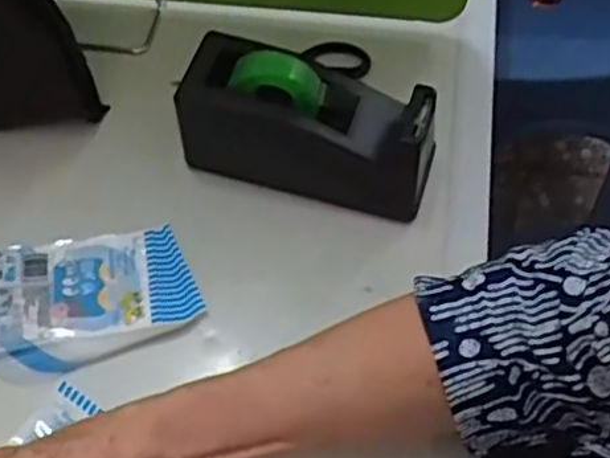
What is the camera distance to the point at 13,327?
1.454ft

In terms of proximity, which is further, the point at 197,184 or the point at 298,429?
the point at 197,184

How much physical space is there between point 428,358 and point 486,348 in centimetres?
2.6

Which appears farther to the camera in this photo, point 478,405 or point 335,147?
point 335,147

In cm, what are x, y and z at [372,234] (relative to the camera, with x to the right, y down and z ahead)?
(4.1, 0.4, 49.2)

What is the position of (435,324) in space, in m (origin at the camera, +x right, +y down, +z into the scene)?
(0.060, 0.044, 0.368)

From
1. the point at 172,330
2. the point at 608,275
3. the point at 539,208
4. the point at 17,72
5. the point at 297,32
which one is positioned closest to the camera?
the point at 608,275

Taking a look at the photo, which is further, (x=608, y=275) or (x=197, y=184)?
(x=197, y=184)

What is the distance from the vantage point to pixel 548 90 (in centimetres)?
89.4

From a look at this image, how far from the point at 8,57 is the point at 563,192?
976 millimetres

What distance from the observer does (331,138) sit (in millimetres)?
457

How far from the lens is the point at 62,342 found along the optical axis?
0.44 m

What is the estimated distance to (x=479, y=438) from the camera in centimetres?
39.2

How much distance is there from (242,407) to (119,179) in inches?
9.04

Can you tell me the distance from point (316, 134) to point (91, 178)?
0.17 meters

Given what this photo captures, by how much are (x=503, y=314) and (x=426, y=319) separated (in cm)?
3.4

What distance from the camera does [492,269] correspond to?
0.38 meters

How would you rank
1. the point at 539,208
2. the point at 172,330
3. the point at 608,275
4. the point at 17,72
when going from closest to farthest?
the point at 608,275, the point at 172,330, the point at 17,72, the point at 539,208

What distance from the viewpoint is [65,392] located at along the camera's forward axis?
1.422 feet

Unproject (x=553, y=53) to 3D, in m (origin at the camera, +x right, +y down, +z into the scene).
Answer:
(0.274, -0.193, 0.895)

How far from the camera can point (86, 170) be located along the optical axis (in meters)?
0.53

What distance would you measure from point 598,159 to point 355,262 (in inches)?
36.74

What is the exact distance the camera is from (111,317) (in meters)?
0.45
